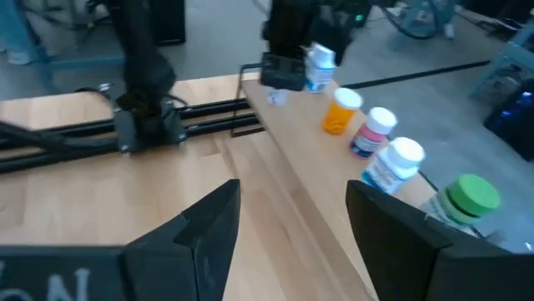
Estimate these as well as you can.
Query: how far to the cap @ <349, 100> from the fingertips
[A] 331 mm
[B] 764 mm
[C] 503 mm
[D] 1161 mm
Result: A
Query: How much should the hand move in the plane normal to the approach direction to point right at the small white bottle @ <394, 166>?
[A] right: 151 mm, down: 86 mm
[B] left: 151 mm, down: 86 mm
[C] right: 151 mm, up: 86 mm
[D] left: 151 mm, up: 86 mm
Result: A
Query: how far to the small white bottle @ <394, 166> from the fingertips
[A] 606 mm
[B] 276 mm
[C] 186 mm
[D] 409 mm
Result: B
